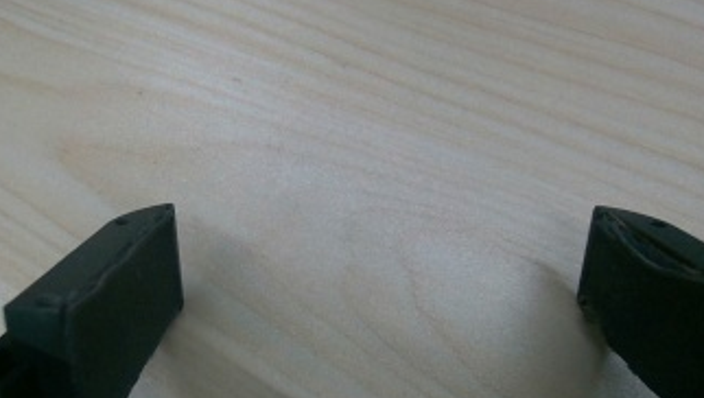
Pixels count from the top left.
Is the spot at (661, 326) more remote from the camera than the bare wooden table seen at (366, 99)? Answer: No
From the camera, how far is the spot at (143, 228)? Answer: Around 0.075 metres
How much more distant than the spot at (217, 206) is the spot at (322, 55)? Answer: Around 0.022 metres
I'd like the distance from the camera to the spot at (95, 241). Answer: Around 0.070 metres
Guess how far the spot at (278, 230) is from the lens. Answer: Around 0.108 metres
